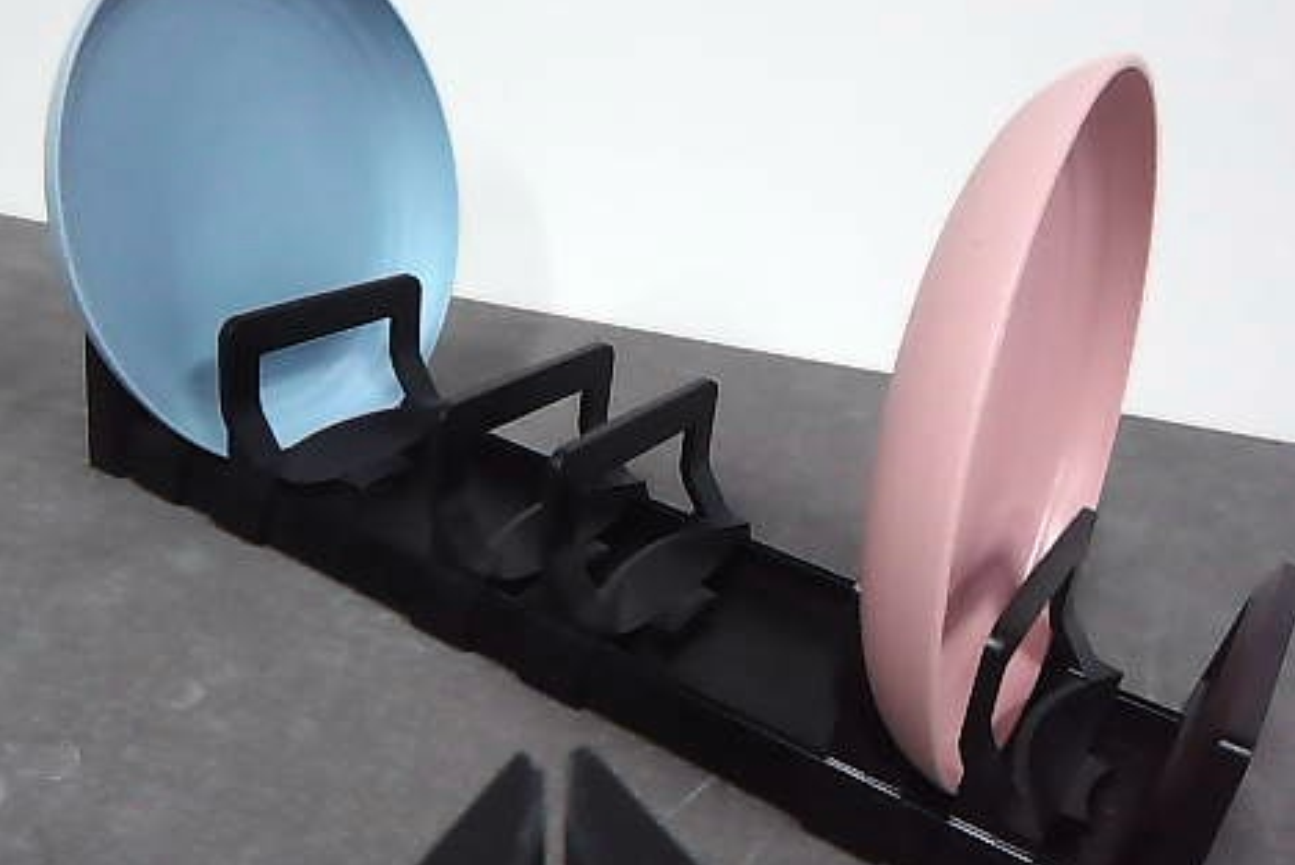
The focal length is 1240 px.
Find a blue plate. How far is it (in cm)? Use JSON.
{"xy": [244, 139], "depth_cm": 48.8}
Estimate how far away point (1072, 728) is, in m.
0.379
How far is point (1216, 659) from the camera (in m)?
0.384
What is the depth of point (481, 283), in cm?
74.7
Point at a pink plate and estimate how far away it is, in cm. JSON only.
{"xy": [995, 333], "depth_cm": 26.1}
